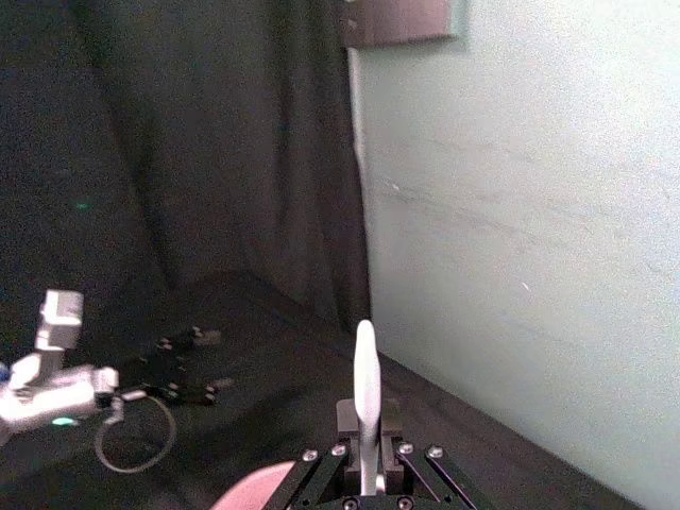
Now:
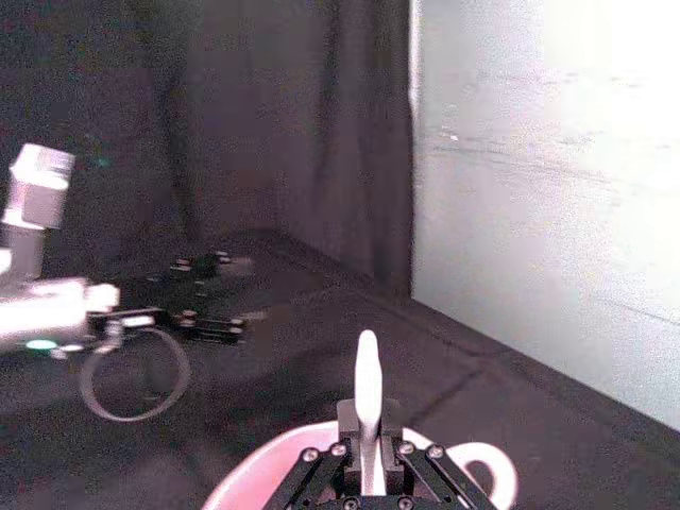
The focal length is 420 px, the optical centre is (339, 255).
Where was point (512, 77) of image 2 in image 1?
[438, 141]
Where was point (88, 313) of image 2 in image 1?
[96, 394]
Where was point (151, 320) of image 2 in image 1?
[144, 393]
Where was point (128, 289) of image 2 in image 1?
[124, 369]
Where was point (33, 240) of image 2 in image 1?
[56, 356]
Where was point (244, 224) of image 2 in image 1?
[216, 268]
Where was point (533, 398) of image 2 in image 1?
[442, 428]
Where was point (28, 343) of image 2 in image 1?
[53, 421]
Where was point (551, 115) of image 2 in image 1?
[470, 176]
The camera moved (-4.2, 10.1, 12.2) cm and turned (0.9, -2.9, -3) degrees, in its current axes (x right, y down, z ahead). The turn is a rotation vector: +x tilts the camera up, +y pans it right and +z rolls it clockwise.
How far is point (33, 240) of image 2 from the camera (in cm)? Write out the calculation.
Match in image 1: (56, 356)
Lens distortion: small
Corrected for the turn = (56, 356) rotated by (-0.9, 2.9, 3) degrees = (80, 346)
Shift in y = 346 - 240 = 106 px
Pixels from centre = 346 - 255 = 91 px
Depth = (focal length × move down - pixels from centre × move ahead) / shift = (420 × 10.1 - 91 × 12.2) / 106 = (4242 - 1110.2) / 106 = 3131.8 / 106 = 29.5 cm
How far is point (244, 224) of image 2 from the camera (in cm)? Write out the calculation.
Match in image 1: (216, 268)
Lens distortion: small
Corrected for the turn = (216, 268) rotated by (-0.9, 2.9, 3) degrees = (238, 269)
Shift in y = 269 - 224 = 45 px
Pixels from centre = 269 - 255 = 14 px
Depth = (focal length × move down - pixels from centre × move ahead) / shift = (420 × 10.1 - 14 × 12.2) / 45 = (4242 - 170.8) / 45 = 4071.2 / 45 = 90.5 cm
